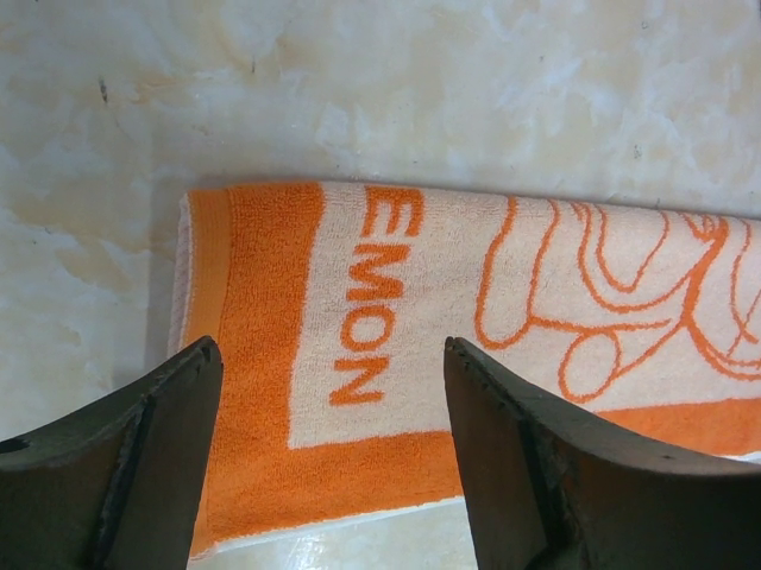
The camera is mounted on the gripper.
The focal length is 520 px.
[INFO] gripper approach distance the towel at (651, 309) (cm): 10
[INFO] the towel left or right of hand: right
